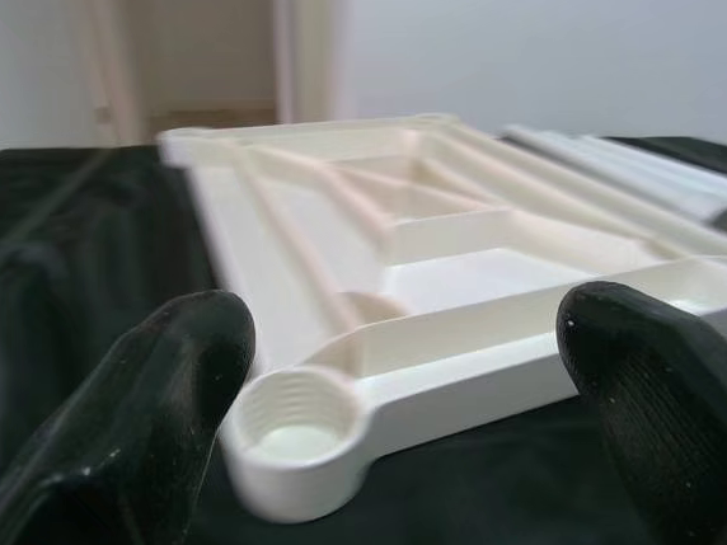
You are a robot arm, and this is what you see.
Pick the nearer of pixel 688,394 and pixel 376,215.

pixel 688,394

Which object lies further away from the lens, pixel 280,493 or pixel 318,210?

pixel 318,210

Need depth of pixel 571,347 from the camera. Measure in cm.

9.6 cm

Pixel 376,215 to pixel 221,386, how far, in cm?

30.4 cm

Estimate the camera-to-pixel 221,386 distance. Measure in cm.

8.5 cm

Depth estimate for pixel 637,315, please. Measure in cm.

7.9 cm

